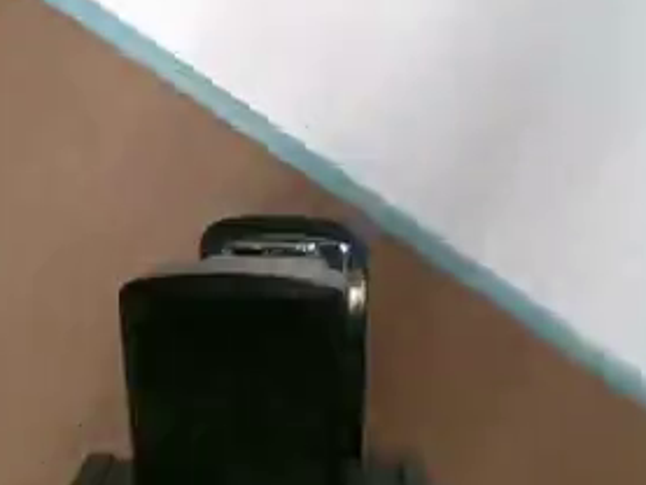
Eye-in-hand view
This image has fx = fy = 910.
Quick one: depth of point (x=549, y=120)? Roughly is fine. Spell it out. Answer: Thirty-four centimetres.
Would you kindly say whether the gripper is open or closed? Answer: It's hard to be sure because the gripper is barely visible at the bottom edge, but it looks at least partly open, with a dark part on either side of the black object.
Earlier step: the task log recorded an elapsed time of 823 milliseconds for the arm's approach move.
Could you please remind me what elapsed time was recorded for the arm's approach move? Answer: The recorded elapsed time for the approach move was 823 milliseconds.
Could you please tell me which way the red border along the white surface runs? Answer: The border along the white surface is light blue-green rather than red, and it runs diagonally from the upper left to the lower right.
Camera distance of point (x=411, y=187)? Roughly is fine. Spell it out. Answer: Thirty-four centimetres.
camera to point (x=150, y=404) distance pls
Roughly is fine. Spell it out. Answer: Twelve centimetres.
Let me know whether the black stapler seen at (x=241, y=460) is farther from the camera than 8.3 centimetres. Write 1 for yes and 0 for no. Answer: 1
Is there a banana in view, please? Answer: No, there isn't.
